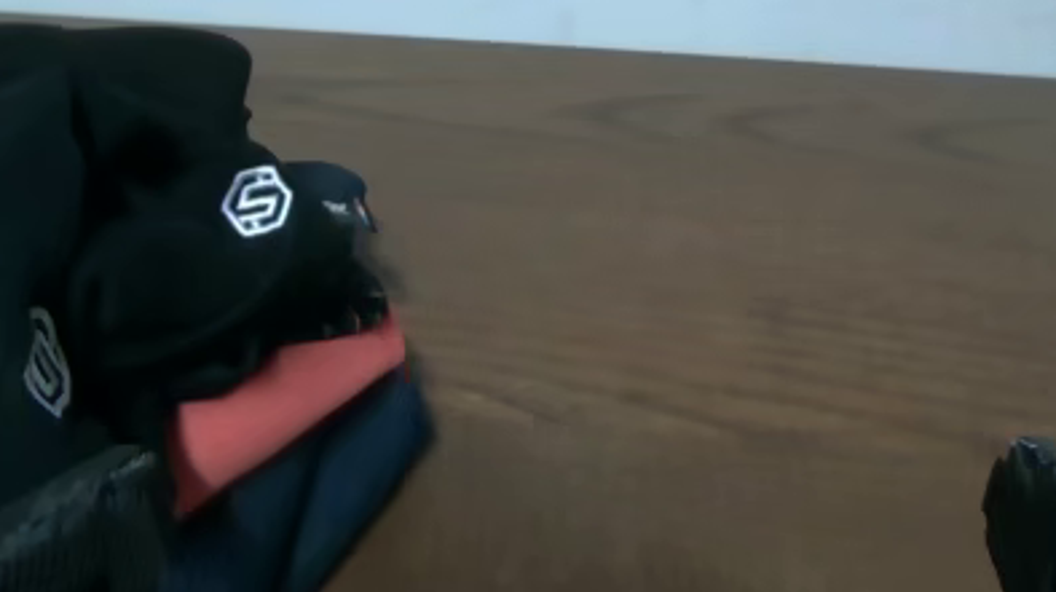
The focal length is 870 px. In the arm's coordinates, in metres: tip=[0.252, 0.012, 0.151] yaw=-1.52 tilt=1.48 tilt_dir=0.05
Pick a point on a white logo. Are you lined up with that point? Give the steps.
White logo: pixel (49, 371)
Going straight down, the gripper lands: below the image
Gap right in the image: about -0.101 m
Gap up in the image: about 0.060 m
Image right, in the arm's axes = (cos(yaw), sin(yaw)) = (cos(-1.52), sin(-1.52)) = (0.051, -0.999)
Image up, in the arm's axes = (-sin(yaw), cos(yaw)) = (0.999, 0.051)
Move = gap right * image right + gap up * image up = -0.101 * (0.051, -0.999) + 0.060 * (0.999, 0.051) = (0.055, 0.104) m
Target = tip + move = (0.252, 0.012) + (0.055, 0.104) = (0.307, 0.116) m
Length of the move = sqrt(0.055^2 + 0.104^2) = 0.118 m
Lined up (within 0.02 m)? 0.118 >= 0.02, so no
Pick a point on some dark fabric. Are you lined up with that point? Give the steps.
Dark fabric: pixel (264, 545)
Going straight down, the gripper lands: below the image
Gap right in the image: about -0.076 m
Gap up in the image: about 0.079 m
Image right, in the arm's axes = (cos(yaw), sin(yaw)) = (cos(-1.52), sin(-1.52)) = (0.051, -0.999)
Image up, in the arm's axes = (-sin(yaw), cos(yaw)) = (0.999, 0.051)
Move = gap right * image right + gap up * image up = -0.076 * (0.051, -0.999) + 0.079 * (0.999, 0.051) = (0.075, 0.080) m
Target = tip + move = (0.252, 0.012) + (0.075, 0.080) = (0.327, 0.092) m
Length of the move = sqrt(0.075^2 + 0.080^2) = 0.110 m
Lined up (within 0.02 m)? 0.110 >= 0.02, so no
